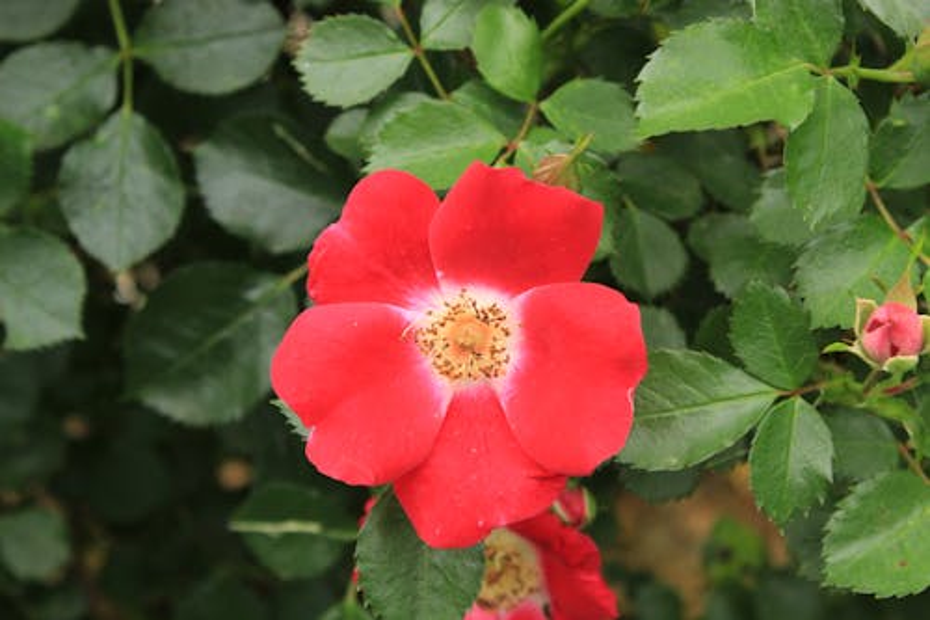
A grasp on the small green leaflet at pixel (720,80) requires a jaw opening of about 0.8 inches.
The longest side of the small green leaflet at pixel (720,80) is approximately 1.3 inches.
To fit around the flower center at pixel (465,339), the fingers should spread 0.7 inches.
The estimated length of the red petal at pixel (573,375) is 1.5 inches.
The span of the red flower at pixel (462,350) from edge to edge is 2.9 inches.
